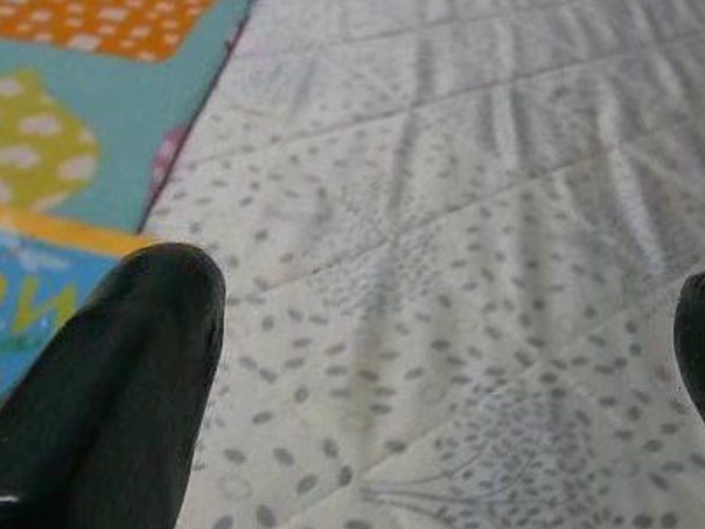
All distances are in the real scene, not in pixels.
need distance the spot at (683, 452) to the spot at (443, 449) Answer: 3.9 inches
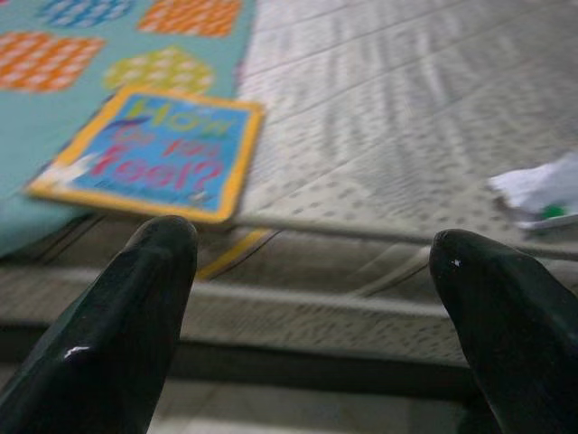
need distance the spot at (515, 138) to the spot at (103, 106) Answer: 18.3 inches
